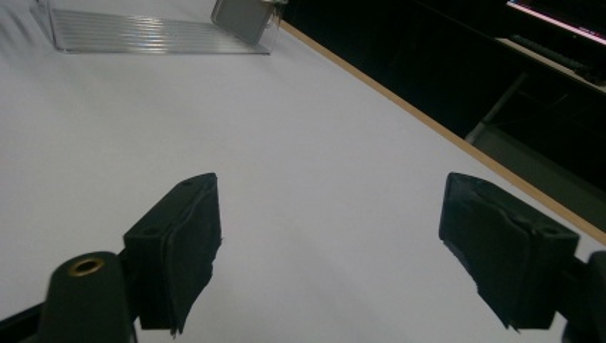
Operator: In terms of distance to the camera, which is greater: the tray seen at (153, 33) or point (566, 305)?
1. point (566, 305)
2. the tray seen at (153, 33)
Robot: 2
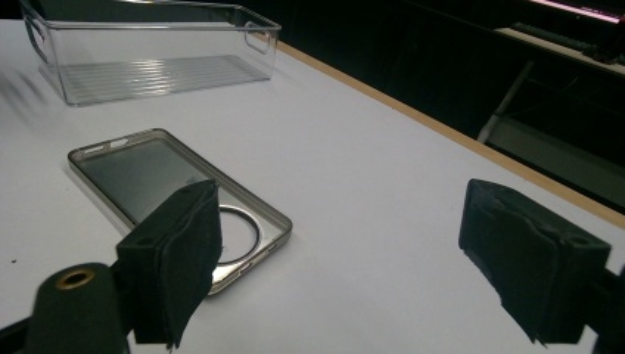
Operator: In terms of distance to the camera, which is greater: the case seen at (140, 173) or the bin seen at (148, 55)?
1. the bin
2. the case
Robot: 1
